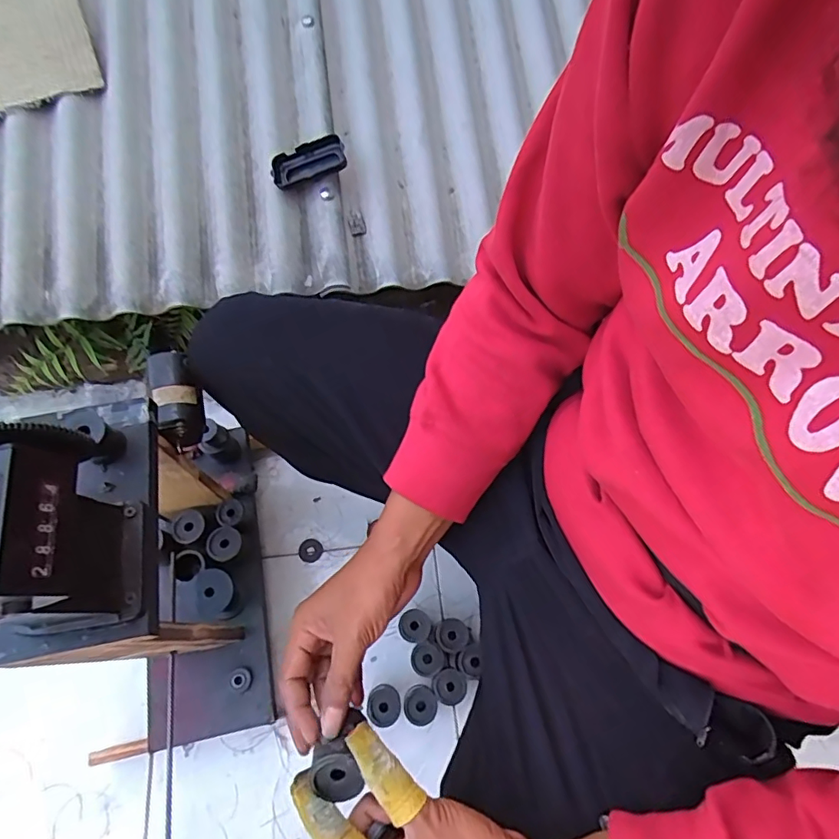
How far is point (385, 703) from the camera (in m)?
0.657
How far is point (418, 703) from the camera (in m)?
0.656
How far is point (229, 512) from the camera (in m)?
0.686
